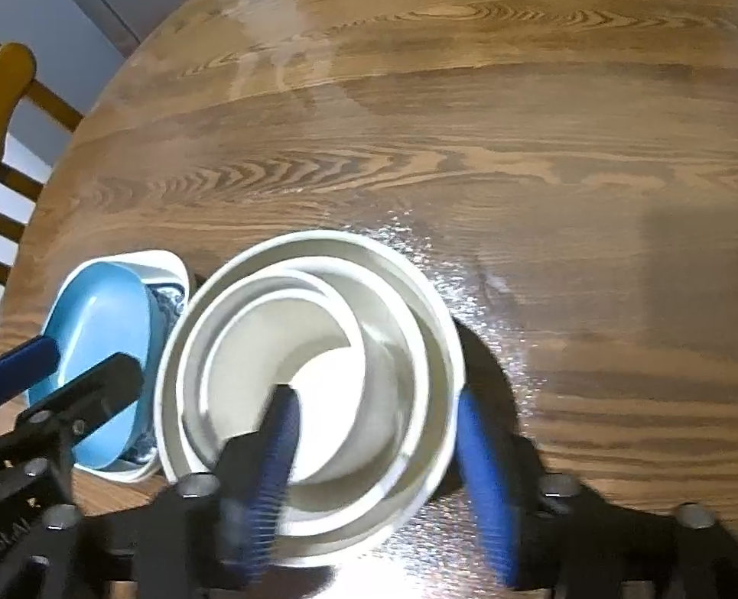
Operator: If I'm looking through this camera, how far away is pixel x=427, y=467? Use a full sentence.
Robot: The camera sees pixel x=427, y=467 at a depth of 0.149 metres.
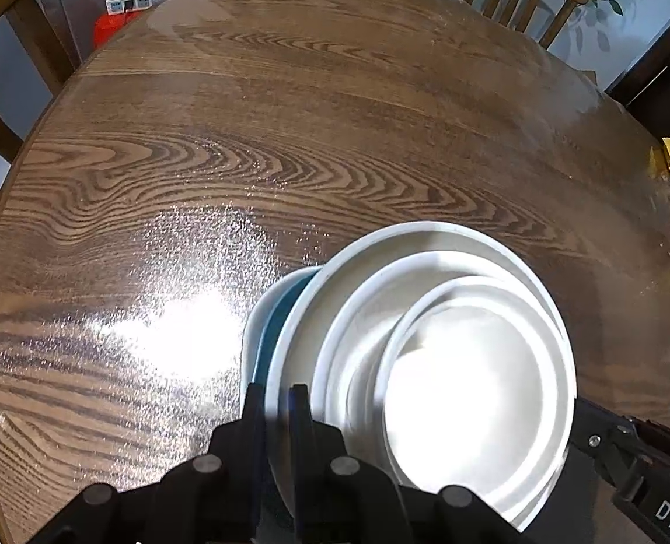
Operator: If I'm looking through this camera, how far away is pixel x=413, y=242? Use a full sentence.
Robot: The camera sees pixel x=413, y=242 at a depth of 0.132 metres.
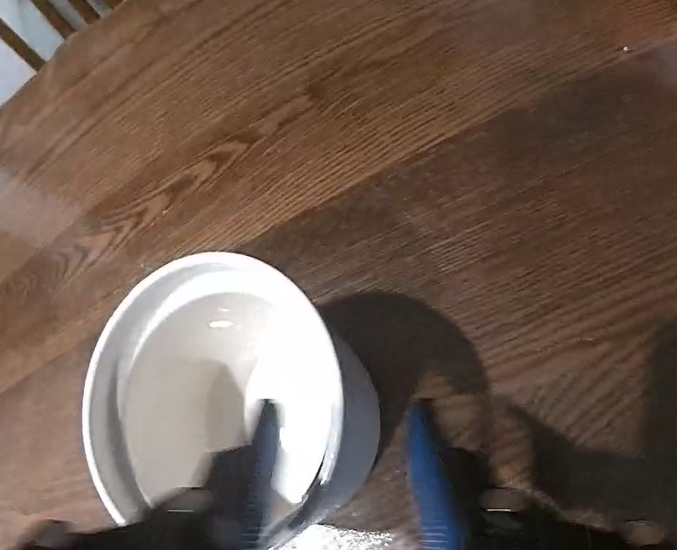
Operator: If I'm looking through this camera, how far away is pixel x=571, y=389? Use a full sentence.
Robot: The camera sees pixel x=571, y=389 at a depth of 0.133 metres.
